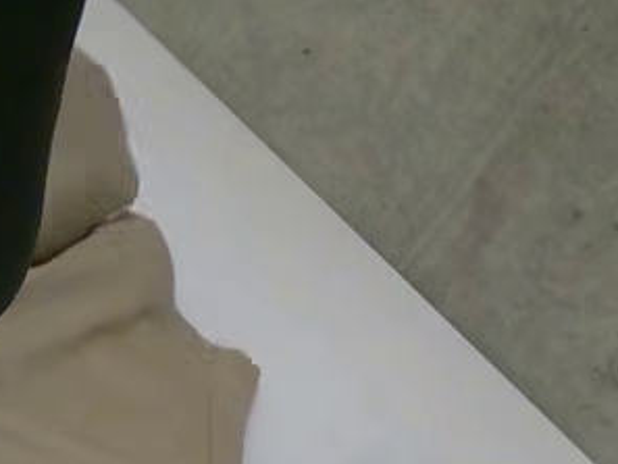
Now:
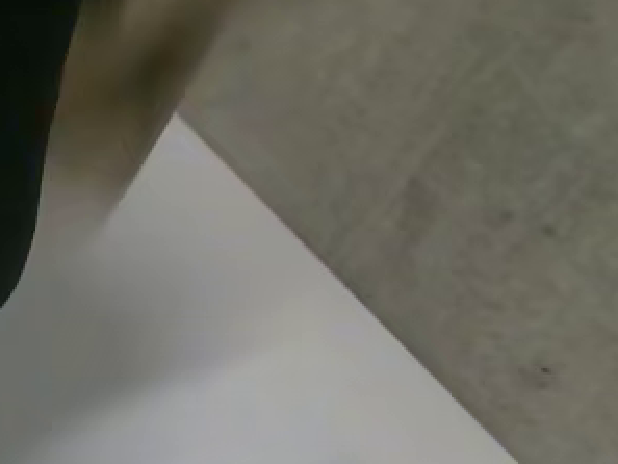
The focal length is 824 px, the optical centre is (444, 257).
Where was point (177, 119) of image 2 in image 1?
[242, 126]
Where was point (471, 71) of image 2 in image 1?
[538, 69]
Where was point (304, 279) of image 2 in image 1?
[375, 283]
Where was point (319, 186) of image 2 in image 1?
[386, 189]
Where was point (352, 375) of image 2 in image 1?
[428, 378]
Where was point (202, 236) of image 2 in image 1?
[275, 242]
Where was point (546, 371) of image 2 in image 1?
out of view
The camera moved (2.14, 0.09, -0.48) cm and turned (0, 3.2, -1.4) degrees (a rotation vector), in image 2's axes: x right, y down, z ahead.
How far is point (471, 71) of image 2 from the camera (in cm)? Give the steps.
In image 1: (538, 69)
Lens distortion: small
With the camera's turn undone = (538, 69) rotated by (0, -3.2, 1.4) degrees = (496, 72)
Disparity in x = 496 − 471 = 25 px
Pixels from centre = 496 − 444 = 52 px
Depth = (focal length × move right − pixels from centre × move ahead) ÷ disparity = (824 × 2.14 − 52 × (-0.48)) ÷ 25 = (1763.36 − (-24.96)) ÷ 25 = 1788.32 ÷ 25 = 71.5 cm
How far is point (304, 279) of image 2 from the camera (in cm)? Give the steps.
In image 1: (375, 283)
Lens distortion: small
With the camera's turn undone = (375, 283) rotated by (0, -3.2, 1.4) degrees = (328, 281)
Disparity in x = 328 − 304 = 24 px
Pixels from centre = 328 − 444 = -116 px
Depth = (focal length × move right − pixels from centre × move ahead) ÷ disparity = (824 × 2.14 − (-116) × (-0.48)) ÷ 24 = (1763.36 − 55.68) ÷ 24 = 1707.68 ÷ 24 = 71.2 cm
